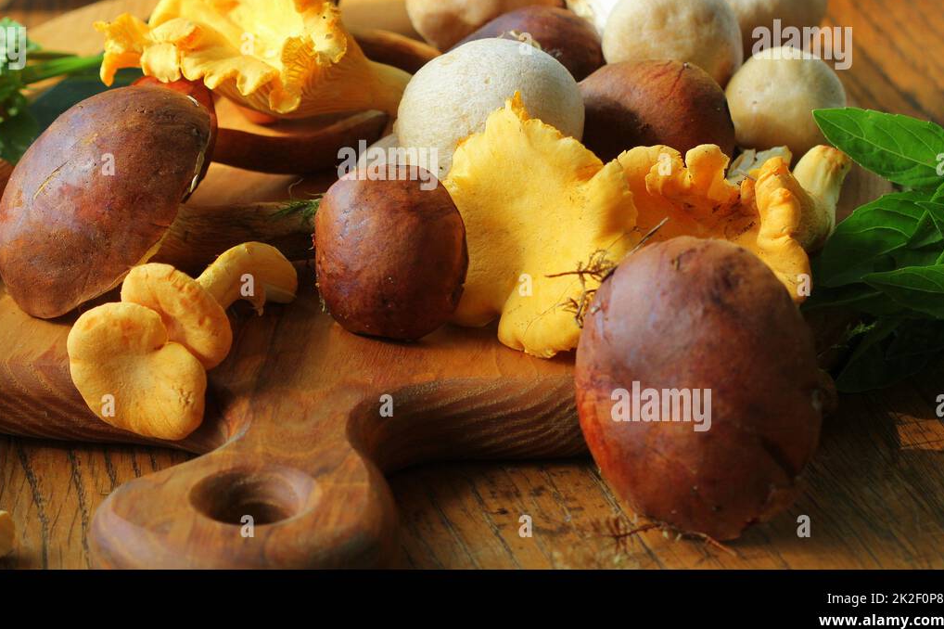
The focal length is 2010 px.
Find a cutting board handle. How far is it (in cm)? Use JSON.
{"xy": [254, 507], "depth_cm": 44.6}
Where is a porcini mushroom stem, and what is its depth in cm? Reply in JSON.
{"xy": [236, 230], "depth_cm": 52.2}
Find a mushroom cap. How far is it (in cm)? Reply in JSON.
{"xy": [98, 194], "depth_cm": 48.1}
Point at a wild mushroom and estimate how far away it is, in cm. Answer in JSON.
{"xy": [256, 17], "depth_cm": 54.8}
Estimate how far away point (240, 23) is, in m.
0.551
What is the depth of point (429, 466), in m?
0.478
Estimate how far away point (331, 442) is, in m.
0.454
